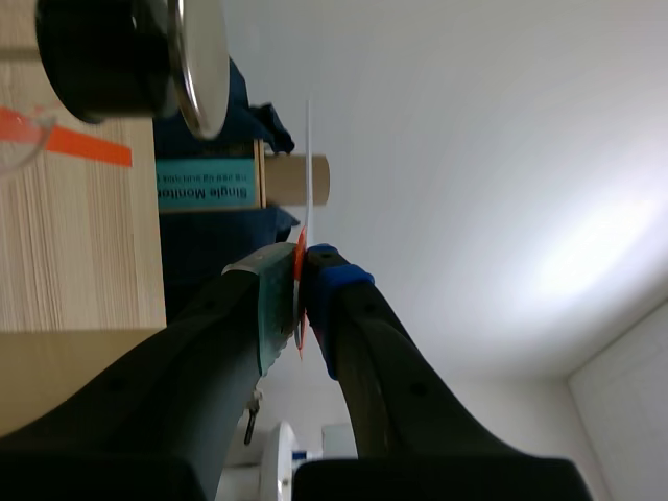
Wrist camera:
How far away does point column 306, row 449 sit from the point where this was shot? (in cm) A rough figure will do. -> 242
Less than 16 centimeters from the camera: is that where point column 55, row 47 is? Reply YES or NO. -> YES.
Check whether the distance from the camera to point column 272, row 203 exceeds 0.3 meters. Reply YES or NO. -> YES.
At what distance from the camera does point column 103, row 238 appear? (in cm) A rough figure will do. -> 35
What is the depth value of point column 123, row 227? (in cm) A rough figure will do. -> 38
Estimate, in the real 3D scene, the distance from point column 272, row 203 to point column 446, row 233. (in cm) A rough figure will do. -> 89
